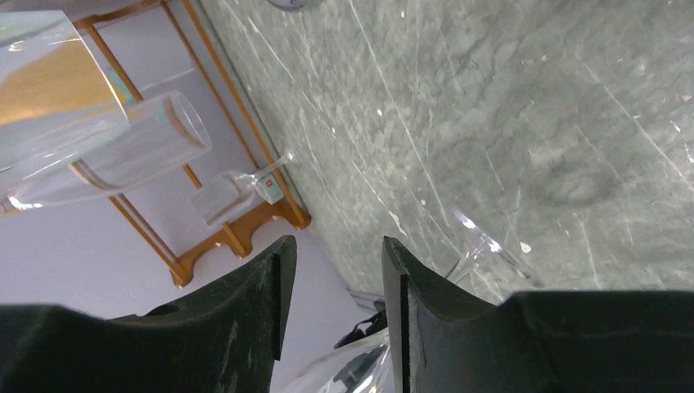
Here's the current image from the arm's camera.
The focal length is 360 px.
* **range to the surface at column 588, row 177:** 181 millimeters
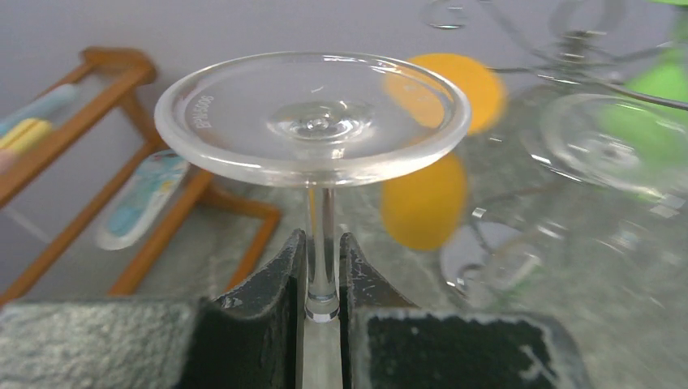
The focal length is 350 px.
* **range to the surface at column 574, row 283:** 461 millimeters
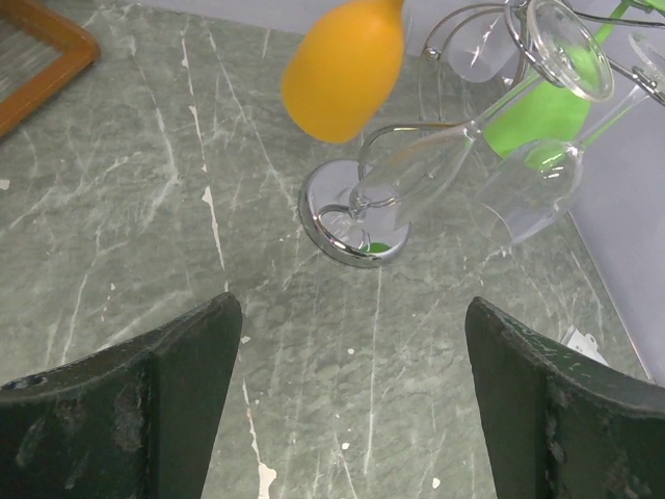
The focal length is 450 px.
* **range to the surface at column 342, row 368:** 467 millimeters
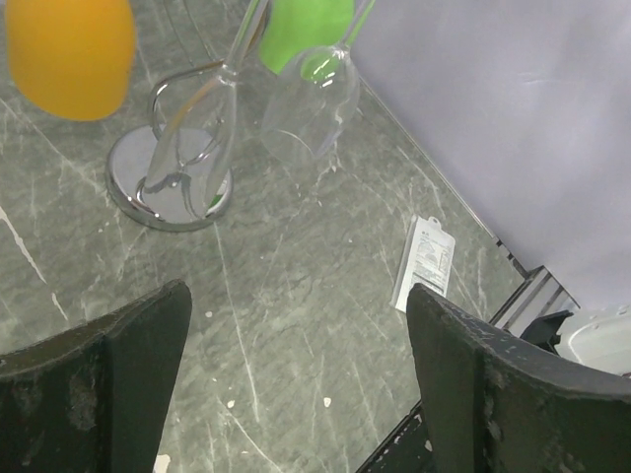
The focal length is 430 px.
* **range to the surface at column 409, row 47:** 750 millimeters
